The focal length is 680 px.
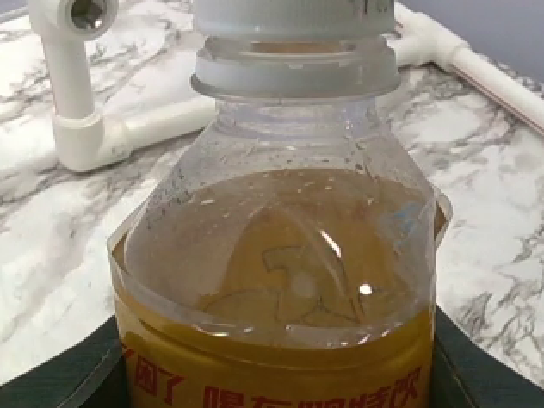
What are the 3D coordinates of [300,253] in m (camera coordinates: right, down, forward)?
(0.004, 0.007, 0.093)

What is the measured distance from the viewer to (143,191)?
496 millimetres

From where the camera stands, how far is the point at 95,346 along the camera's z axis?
0.363 feet

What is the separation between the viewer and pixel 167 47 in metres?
0.644

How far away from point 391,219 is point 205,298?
3.0 cm

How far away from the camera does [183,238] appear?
0.098m

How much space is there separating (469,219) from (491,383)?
434mm

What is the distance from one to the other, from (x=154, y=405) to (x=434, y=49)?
0.608m

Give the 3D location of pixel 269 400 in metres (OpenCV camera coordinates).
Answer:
(0.000, 0.026, 0.090)

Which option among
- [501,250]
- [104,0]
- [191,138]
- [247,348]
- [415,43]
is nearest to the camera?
[247,348]

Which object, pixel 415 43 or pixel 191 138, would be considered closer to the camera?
pixel 191 138

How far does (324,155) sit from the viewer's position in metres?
0.098

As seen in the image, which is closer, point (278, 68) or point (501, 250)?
point (278, 68)

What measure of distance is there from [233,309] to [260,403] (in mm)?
13

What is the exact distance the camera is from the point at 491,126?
0.603 m

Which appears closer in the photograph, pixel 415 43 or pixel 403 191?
pixel 403 191

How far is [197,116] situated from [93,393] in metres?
0.453

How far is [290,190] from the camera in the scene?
96mm

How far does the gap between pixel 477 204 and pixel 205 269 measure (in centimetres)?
45.9

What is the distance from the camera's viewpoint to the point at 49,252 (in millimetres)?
445

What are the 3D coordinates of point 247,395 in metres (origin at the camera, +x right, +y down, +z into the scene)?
(-0.003, 0.026, 0.091)

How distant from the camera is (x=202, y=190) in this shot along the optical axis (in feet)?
0.326

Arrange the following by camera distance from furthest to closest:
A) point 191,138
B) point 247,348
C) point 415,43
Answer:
point 415,43, point 191,138, point 247,348
